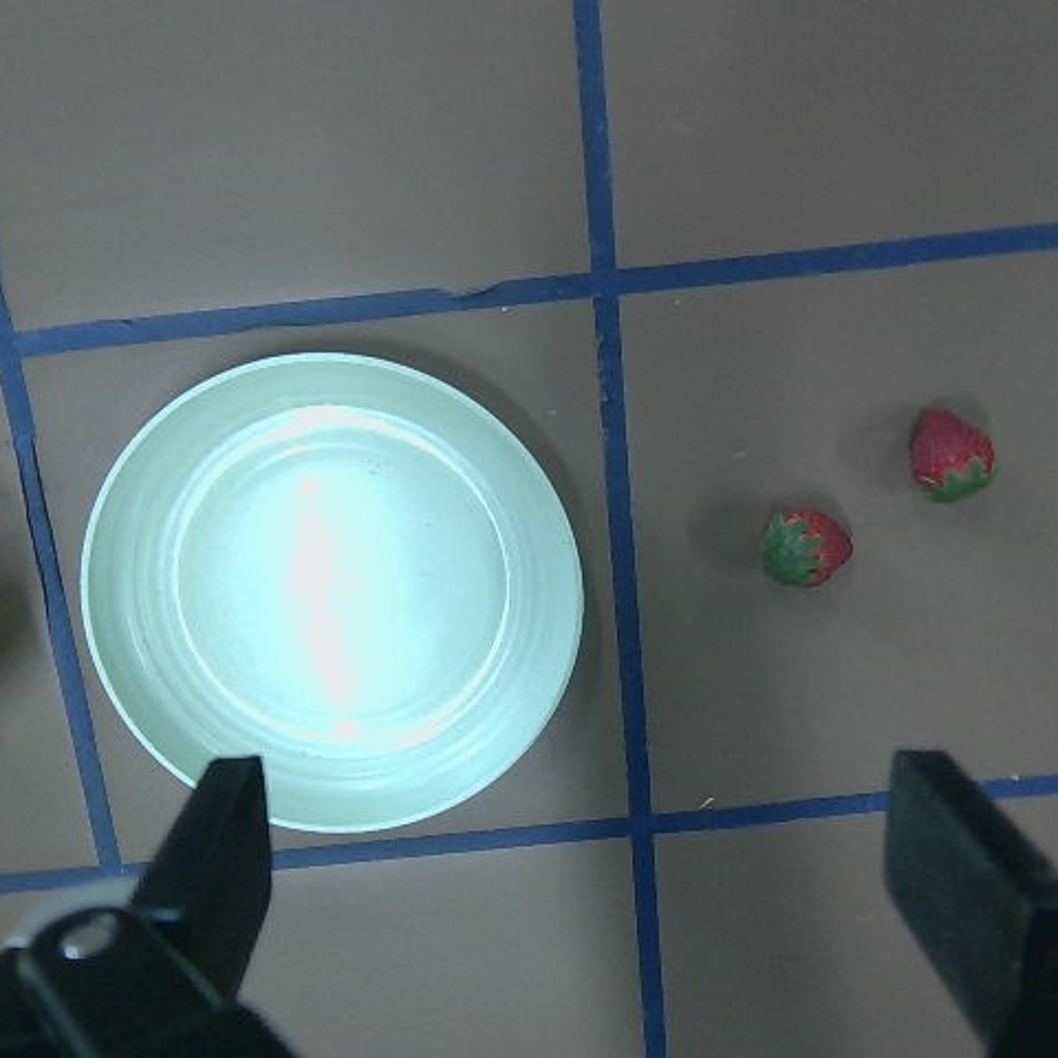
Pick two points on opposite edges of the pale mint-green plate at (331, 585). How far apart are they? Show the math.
True size ≈ 19.7 cm
Edge pixels: (105, 487), (561, 693)
Size in the image = √((561 − 105)² + (693 − 487)²) = 500 px
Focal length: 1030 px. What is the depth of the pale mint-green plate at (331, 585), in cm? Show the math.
Depth = focal length × true size ÷ size in the image = 1030 × 19.7 ÷ 500 = 40.6 cm
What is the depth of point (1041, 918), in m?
0.106
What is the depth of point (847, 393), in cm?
41.5
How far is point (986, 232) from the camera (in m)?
0.401
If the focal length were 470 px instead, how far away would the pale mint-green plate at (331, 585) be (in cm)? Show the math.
Depth = focal length × true size ÷ size in the image = 470 × 19.7 ÷ 500 = 18.5 cm
